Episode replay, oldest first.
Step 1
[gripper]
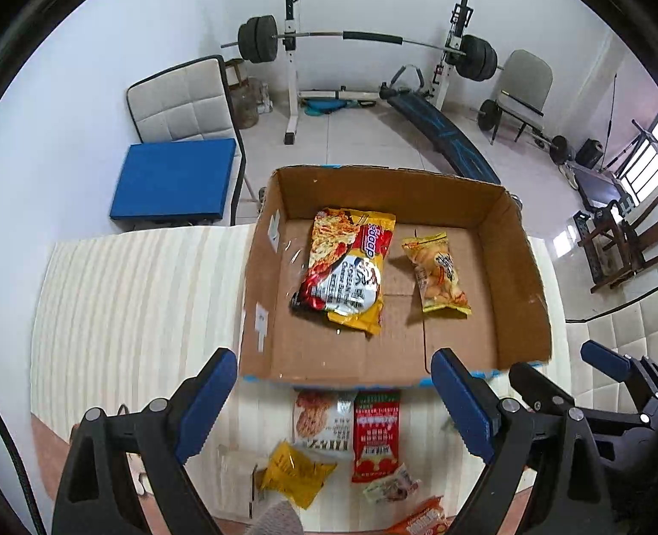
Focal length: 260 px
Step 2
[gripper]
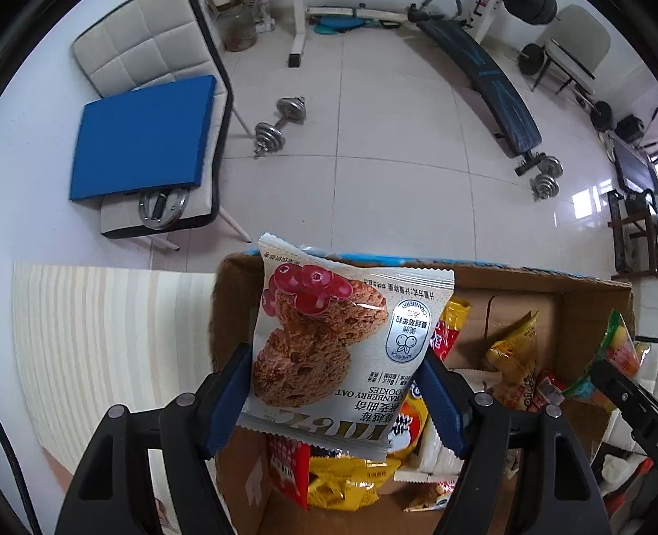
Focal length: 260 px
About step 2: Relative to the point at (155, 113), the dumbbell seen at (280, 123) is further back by 53 centimeters.
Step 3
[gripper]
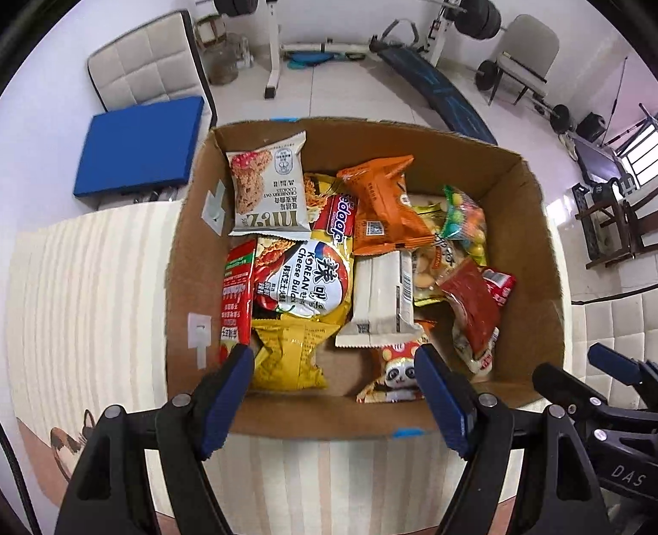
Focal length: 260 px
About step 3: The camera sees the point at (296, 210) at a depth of 23 centimeters.
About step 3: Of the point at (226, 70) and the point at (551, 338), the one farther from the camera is the point at (226, 70).
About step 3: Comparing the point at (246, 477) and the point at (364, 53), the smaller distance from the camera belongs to the point at (246, 477).
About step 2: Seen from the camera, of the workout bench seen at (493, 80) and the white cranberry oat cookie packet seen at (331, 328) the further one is the workout bench.
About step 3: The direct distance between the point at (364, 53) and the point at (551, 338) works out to 188 centimeters.
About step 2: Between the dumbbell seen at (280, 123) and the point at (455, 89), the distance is 92 centimeters.
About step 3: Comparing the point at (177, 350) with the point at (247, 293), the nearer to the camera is the point at (177, 350).
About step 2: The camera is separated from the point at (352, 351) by 10 centimeters.
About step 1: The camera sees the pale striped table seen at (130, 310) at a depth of 36 centimeters.
